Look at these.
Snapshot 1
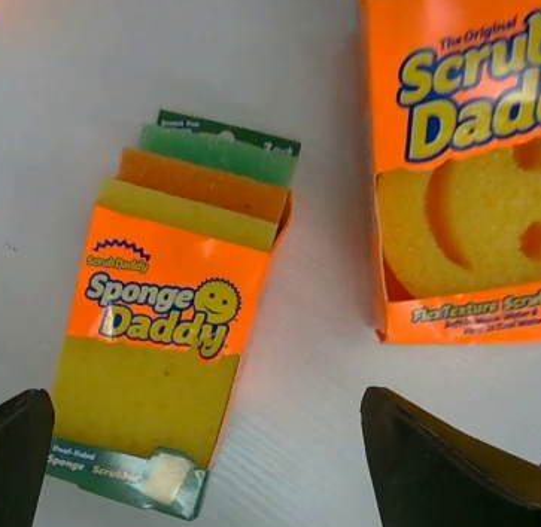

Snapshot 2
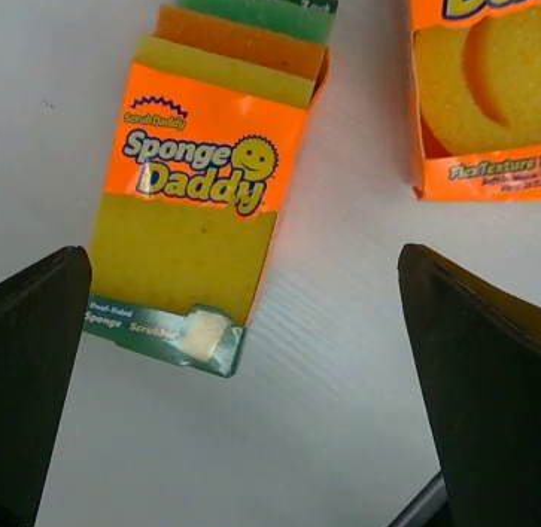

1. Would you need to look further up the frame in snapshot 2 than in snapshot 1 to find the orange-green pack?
yes
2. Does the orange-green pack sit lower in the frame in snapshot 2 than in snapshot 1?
no
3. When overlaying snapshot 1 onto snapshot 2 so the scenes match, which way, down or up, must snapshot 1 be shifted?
up
